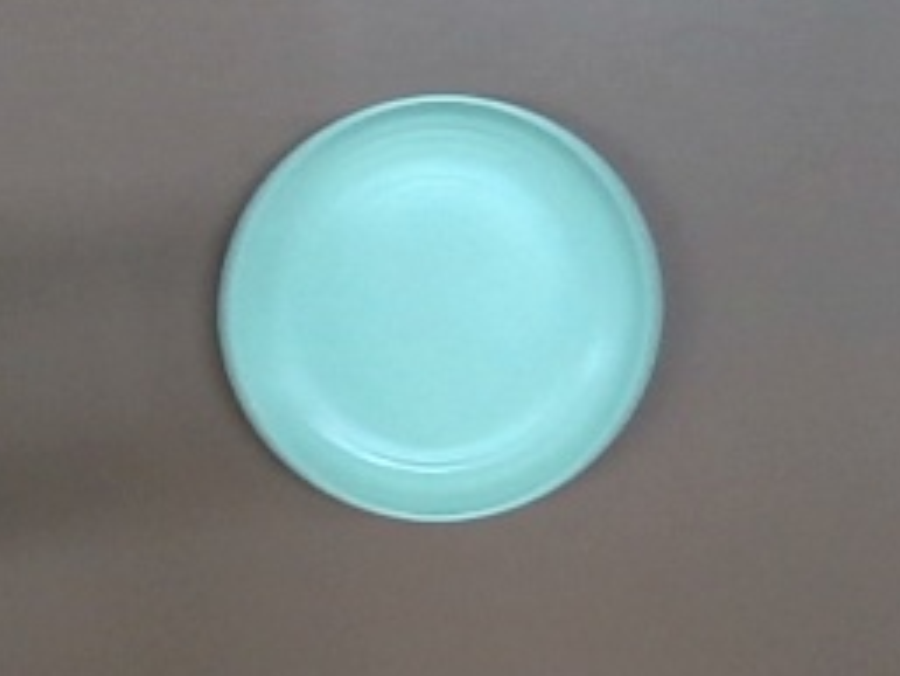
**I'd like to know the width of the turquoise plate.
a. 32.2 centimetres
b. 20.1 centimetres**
b.

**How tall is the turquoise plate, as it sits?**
2.1 centimetres

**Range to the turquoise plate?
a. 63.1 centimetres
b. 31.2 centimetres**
a.

